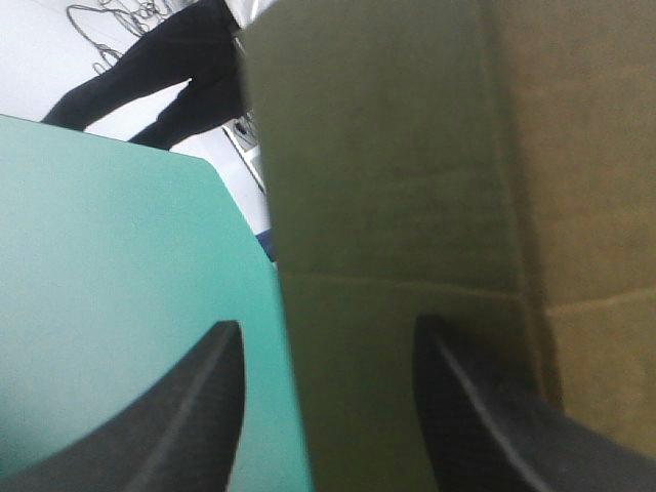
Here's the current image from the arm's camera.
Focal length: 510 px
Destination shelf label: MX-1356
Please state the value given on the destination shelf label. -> MX-1356
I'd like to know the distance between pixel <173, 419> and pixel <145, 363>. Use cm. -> 41.7
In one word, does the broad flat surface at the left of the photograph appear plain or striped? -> Plain
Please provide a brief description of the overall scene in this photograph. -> A large, flat-sided brown object resembling a cardboard box fills much of the view, beside a broad teal-green surface. Two gripper fingers extend into the frame from the bottom. Dark clothing, apparently worn by a person, and some thin cables are visible in the upper left.
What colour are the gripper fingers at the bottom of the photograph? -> The gripper fingers are black.
